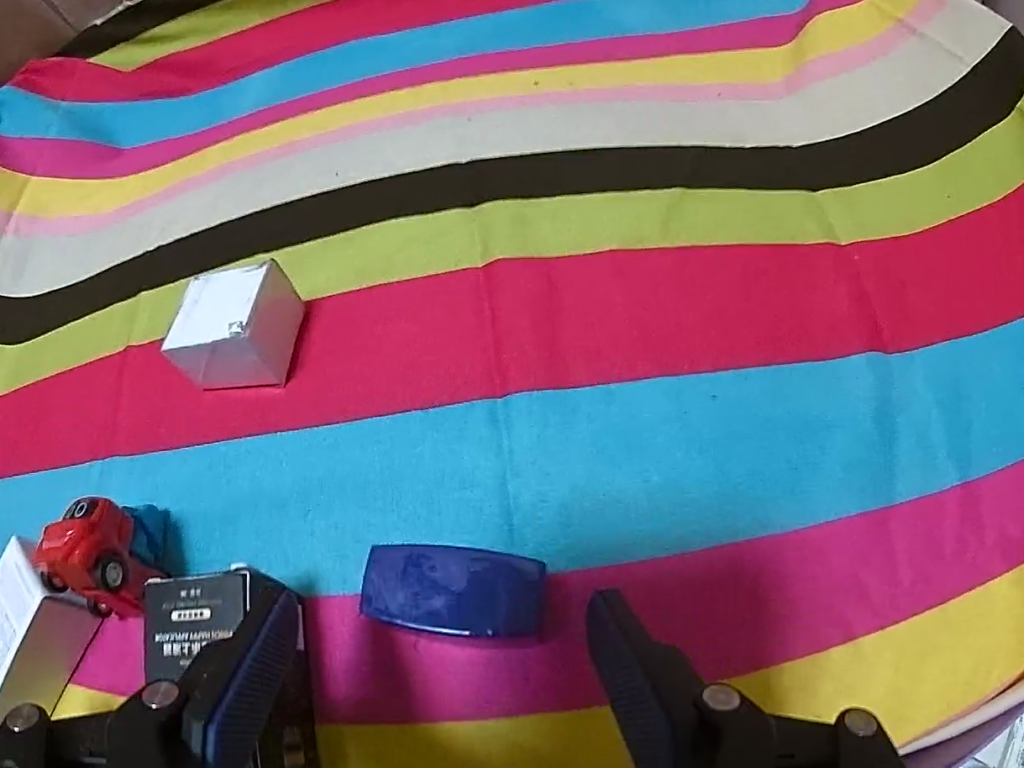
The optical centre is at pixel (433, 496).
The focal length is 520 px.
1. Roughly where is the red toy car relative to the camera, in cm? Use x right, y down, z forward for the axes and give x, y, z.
(-11.1, 3.2, 13.5)
